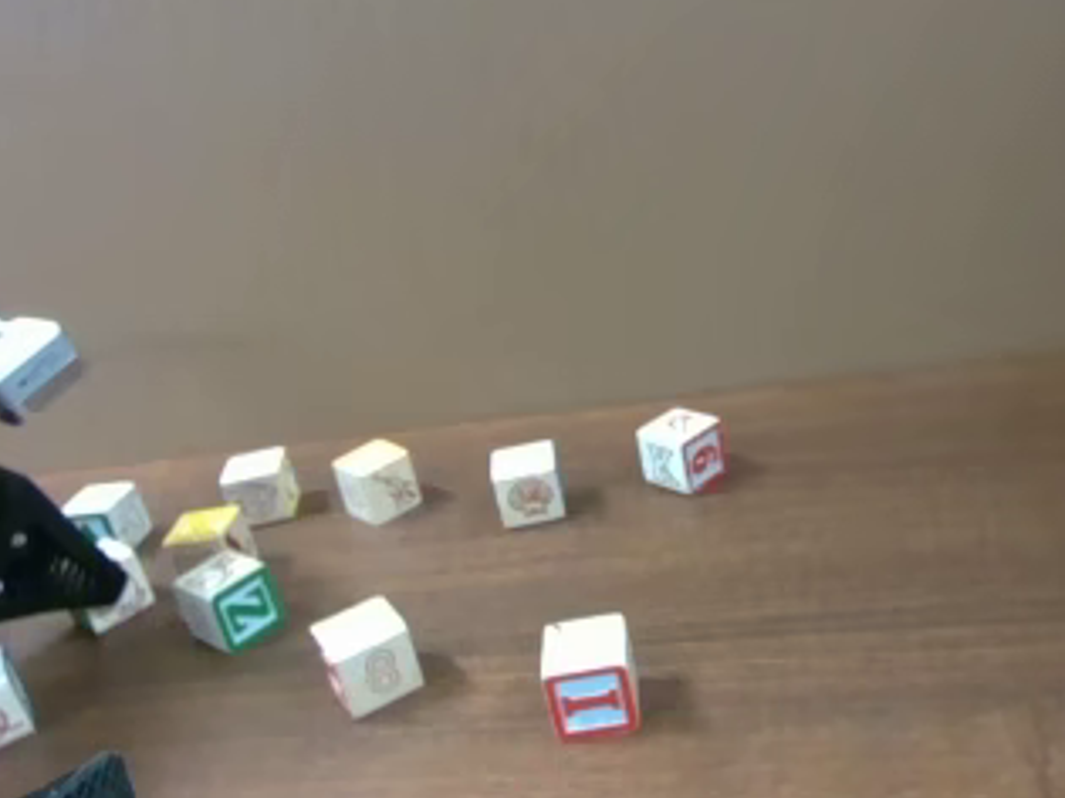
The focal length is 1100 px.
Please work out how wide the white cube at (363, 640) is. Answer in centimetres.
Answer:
roughly 3.0 centimetres
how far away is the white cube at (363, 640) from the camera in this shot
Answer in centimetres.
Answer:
41.0 centimetres from the camera.
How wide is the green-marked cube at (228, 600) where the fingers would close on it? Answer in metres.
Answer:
0.040 metres
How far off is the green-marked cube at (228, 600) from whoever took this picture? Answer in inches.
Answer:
It's 18.3 inches away.
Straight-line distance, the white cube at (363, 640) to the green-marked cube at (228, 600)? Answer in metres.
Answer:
Around 0.092 metres, point to point.
